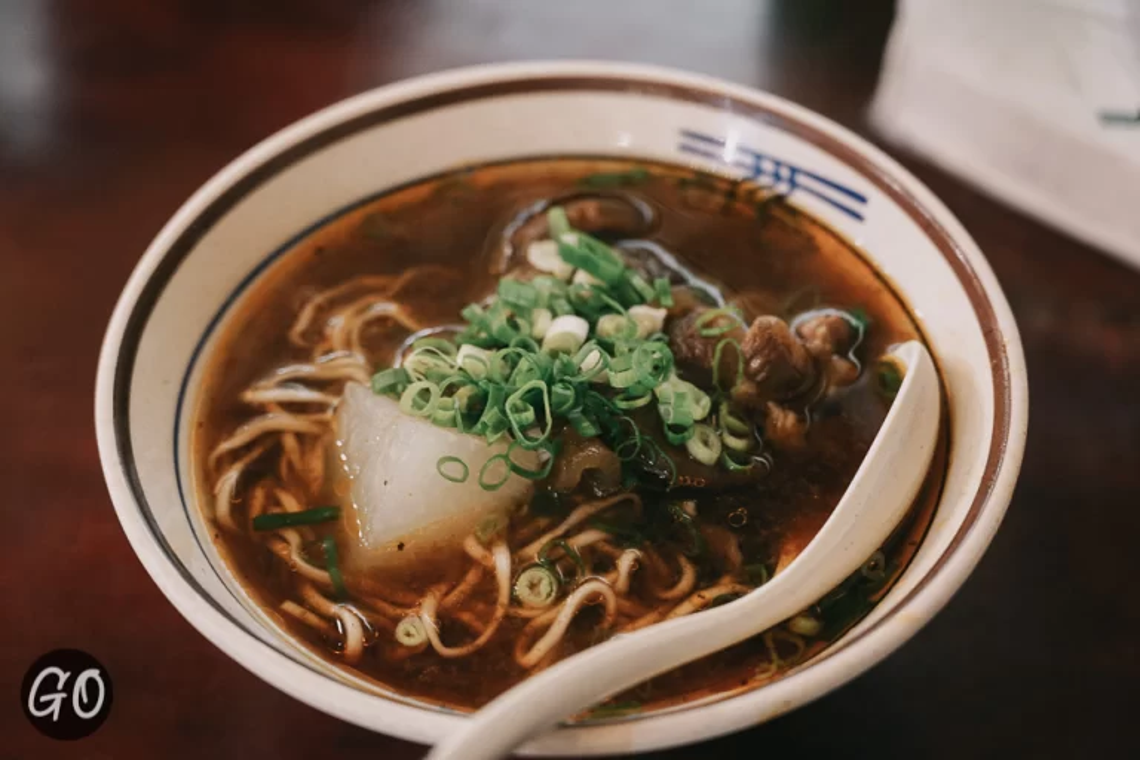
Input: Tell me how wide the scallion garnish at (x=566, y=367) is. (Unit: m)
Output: 0.074 m
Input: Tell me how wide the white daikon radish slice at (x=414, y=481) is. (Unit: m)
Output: 0.035 m
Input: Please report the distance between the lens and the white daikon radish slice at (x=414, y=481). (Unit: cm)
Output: 24.4 cm
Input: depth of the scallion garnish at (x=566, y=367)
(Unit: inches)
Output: 9.9 in
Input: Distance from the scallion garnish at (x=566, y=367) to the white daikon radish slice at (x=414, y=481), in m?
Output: 0.038 m
